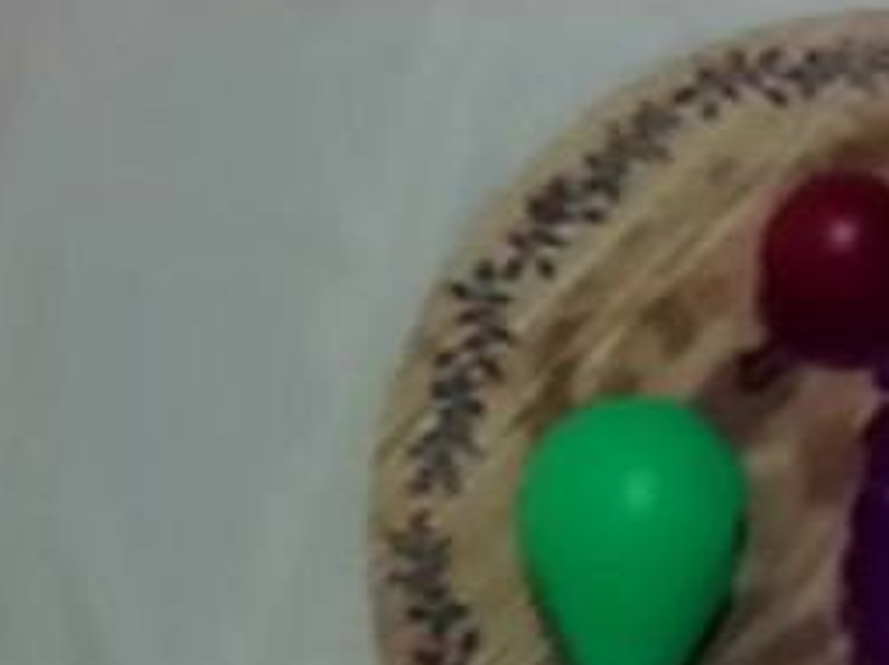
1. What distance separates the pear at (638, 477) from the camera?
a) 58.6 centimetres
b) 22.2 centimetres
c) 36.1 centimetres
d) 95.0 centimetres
c
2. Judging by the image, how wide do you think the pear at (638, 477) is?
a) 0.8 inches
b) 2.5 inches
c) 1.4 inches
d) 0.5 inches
b
